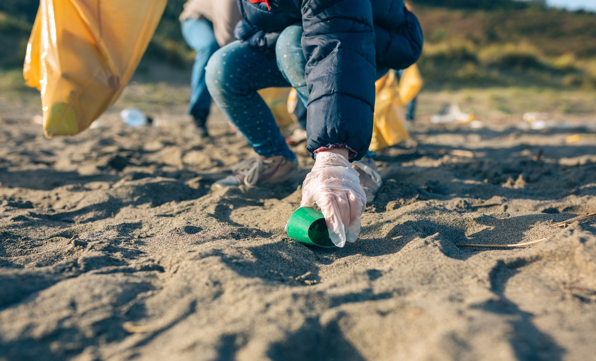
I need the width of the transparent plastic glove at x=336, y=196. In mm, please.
About 97 millimeters.
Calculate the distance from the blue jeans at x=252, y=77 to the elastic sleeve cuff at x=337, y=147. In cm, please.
About 35.3 centimeters.
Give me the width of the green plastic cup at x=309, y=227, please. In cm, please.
About 5.5 centimeters.
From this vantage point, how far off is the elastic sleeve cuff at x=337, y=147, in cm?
About 88.1 centimeters.
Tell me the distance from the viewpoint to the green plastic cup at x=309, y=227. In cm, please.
About 85.3 centimeters.
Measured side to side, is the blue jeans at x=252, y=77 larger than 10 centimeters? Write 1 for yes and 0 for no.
1
